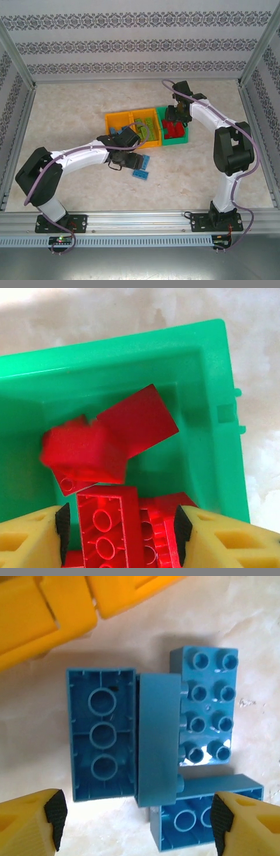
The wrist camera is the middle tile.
To get the tool pointing straight at the green bin at column 91, row 352, which way do I go and by how much?
Move 1.2cm left and 6.1cm up to align with the green bin at column 91, row 352.
I need to point straight at the red legos at column 108, row 527. How much left/right, how much up/down?
It needs 0.7cm left and 3.2cm down.
How much does the wrist need to advance for the fingertips to be even with the green bin at column 91, row 352?
I'd say 2.6cm.
Question for the scene: gripper goes 1cm ahead in its facing direction — is the red legos at column 108, row 527 still beyond it? Reply YES or NO.
YES
